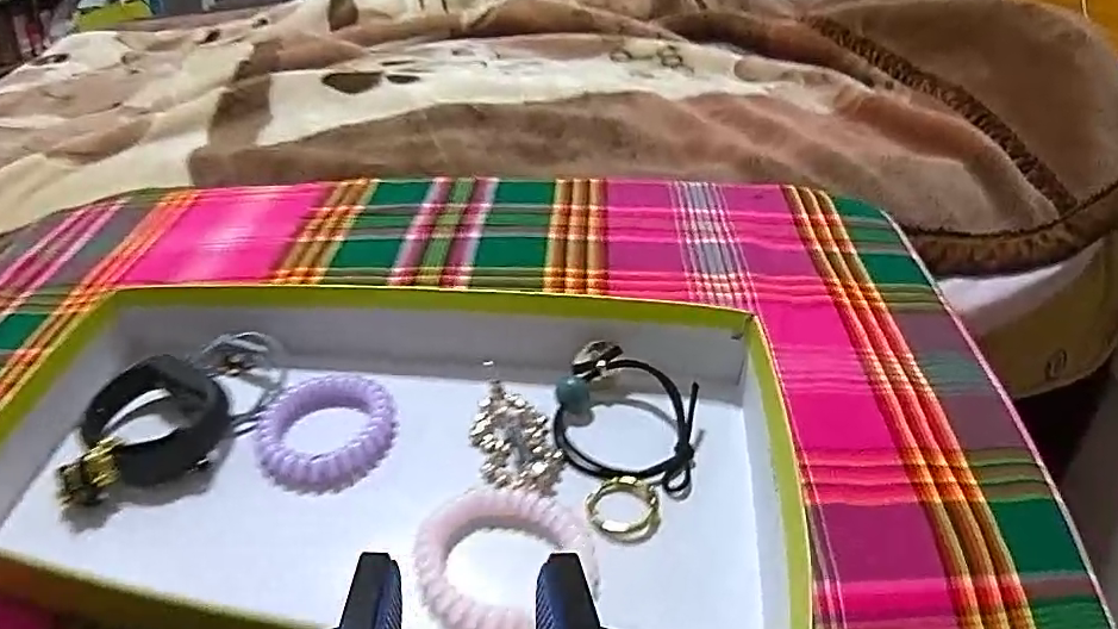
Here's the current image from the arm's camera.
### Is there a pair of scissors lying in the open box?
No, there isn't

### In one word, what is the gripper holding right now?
Nothing

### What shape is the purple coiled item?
A round ring

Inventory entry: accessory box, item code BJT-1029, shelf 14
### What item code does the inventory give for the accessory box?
BJT-1029

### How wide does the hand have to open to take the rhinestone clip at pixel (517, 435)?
3.5 cm.

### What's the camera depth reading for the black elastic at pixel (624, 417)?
26.3 cm.

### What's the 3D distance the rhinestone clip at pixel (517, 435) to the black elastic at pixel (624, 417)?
4.1 cm.

